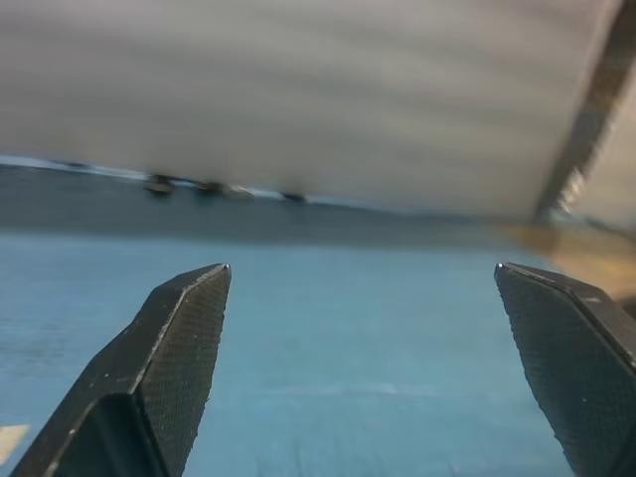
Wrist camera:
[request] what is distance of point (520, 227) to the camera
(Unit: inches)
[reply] ~32 inches
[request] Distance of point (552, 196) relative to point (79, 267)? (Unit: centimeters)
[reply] ~87 centimeters
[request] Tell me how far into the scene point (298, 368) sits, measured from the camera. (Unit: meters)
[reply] ~0.28 meters
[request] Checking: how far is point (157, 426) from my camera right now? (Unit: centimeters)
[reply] ~6 centimeters
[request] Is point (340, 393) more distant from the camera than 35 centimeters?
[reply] no
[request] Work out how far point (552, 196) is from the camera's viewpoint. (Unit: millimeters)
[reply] ~830 millimeters
